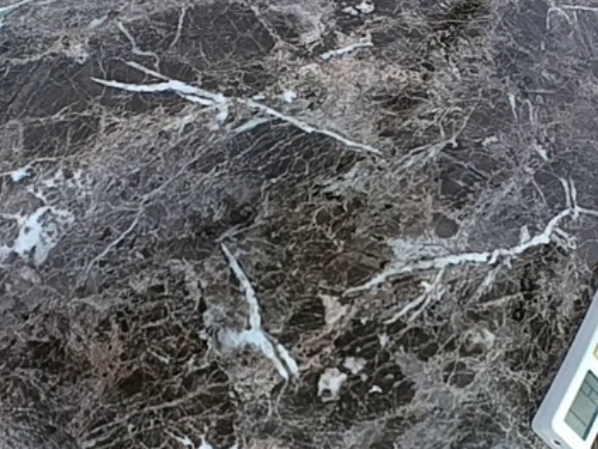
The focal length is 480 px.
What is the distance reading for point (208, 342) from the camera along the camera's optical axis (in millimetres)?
213

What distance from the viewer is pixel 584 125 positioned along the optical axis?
341mm

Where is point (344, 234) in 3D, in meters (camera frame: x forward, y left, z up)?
(0.250, -0.023, -0.005)

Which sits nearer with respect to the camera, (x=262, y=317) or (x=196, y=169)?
(x=262, y=317)

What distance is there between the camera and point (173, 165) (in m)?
0.24

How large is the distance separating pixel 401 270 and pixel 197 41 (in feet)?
0.59

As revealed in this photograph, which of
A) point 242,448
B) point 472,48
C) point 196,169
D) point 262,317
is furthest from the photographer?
point 472,48

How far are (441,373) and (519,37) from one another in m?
0.30

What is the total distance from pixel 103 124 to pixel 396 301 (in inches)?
7.09

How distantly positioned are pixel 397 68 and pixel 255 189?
136mm

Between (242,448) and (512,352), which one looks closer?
(242,448)

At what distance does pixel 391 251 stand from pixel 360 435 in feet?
0.32

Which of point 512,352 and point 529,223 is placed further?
point 529,223

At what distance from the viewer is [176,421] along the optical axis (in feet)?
0.64

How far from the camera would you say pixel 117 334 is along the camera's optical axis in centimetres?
20.4

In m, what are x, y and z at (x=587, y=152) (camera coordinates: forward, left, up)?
(0.329, -0.225, 0.059)

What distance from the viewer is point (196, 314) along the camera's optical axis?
0.709 feet

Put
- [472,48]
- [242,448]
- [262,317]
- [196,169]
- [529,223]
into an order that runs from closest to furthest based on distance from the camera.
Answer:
1. [242,448]
2. [262,317]
3. [196,169]
4. [529,223]
5. [472,48]

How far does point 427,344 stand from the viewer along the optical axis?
0.777 feet

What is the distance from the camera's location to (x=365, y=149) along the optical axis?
0.27 meters

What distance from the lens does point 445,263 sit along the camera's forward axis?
25.8 cm

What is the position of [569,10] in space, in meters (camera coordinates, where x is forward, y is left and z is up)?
(0.413, -0.274, 0.227)

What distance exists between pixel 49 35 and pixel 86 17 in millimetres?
26
